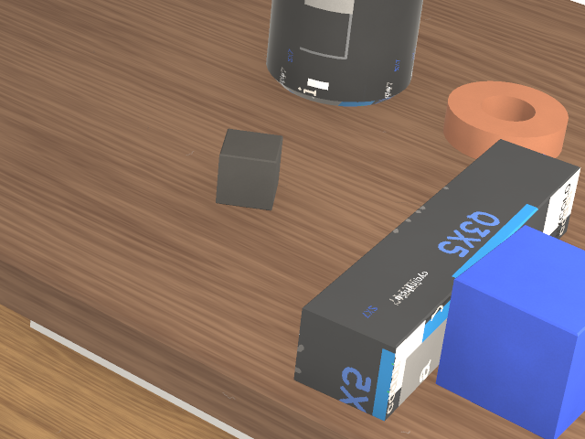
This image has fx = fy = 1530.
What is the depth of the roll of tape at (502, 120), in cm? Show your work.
True size ≈ 7.0 cm
Edges: (444, 120), (567, 120)
Size in pixels = 567 − 444 = 123 px
Distance from the camera = focal length × true size ÷ size in pixels = 1530 × 7.0 ÷ 123 = 87.1 cm
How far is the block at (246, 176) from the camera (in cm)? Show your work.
True size ≈ 4.0 cm
Edges: (243, 206), (253, 131)
Size in pixels = √((253 − 243)² + (206 − 131)²) = 76 px
Distance from the camera = focal length × true size ÷ size in pixels = 1530 × 4.0 ÷ 76 = 80.5 cm
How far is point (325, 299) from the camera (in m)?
0.658
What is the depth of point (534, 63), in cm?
98.3
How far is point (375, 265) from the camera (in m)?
0.685
